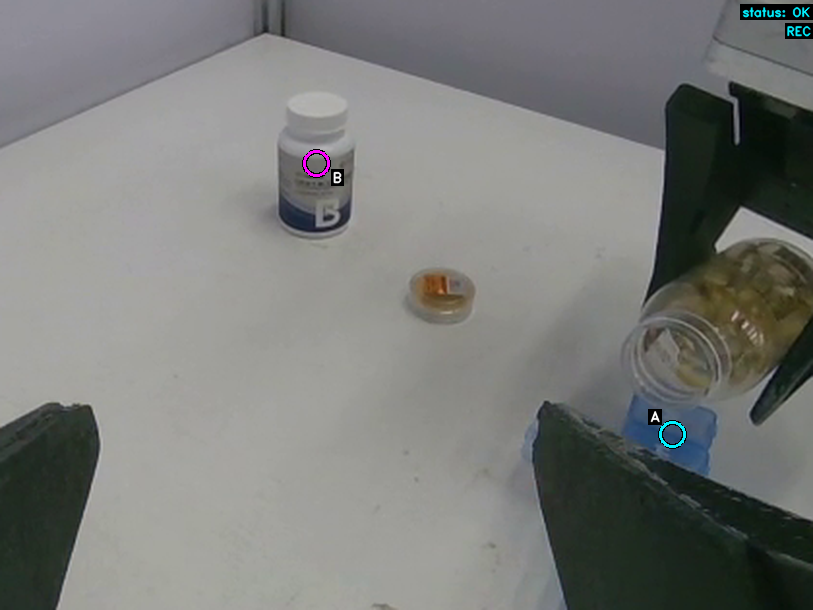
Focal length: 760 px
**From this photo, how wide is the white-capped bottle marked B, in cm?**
4.9cm

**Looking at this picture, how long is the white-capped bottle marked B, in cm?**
9.4cm

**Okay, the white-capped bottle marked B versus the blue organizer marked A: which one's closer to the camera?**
The blue organizer

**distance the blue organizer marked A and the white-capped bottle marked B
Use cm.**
26.0cm

